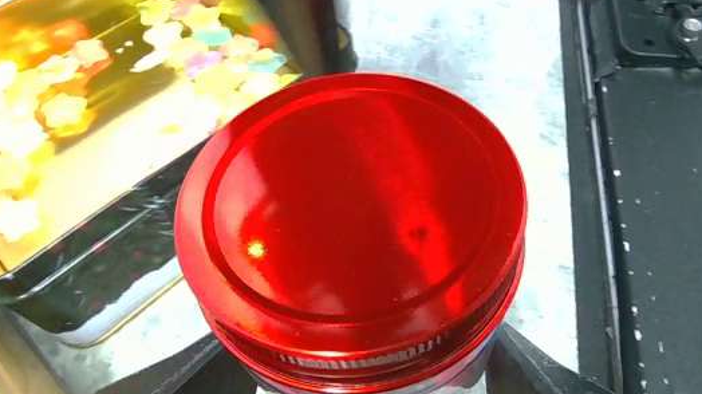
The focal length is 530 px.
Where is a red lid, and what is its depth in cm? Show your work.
Position in the image: (358, 212)
Endpoints: (176, 233), (523, 233)
Span in pixels = 523 − 176 = 347 px
Actual span ≈ 5.8 cm
Depth = focal length × actual span ÷ span in pixels = 530 × 5.8 ÷ 347 = 8.9 cm
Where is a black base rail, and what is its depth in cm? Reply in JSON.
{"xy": [693, 279], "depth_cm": 21.9}
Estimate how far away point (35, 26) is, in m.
0.276
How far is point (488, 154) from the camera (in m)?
0.094
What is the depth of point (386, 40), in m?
0.303
